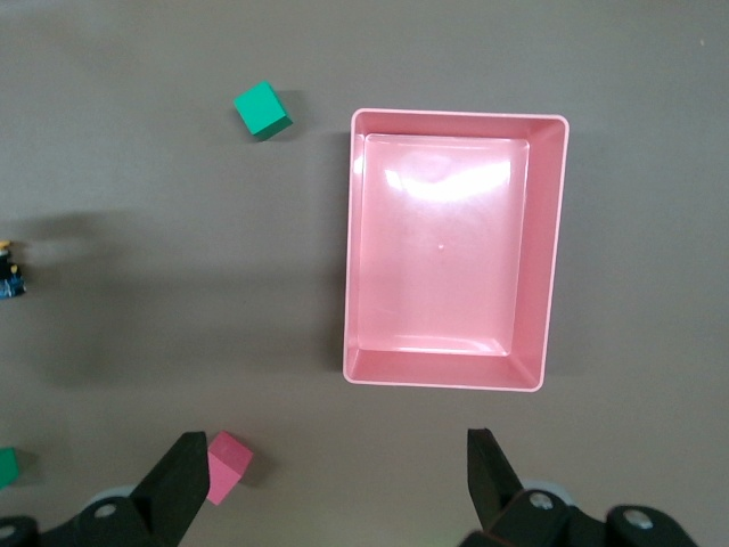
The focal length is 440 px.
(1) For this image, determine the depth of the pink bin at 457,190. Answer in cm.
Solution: approx. 59.2 cm
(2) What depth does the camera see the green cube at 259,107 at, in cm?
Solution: approx. 53.9 cm
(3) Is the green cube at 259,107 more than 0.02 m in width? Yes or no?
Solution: yes
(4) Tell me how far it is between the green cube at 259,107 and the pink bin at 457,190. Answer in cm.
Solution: approx. 27.5 cm
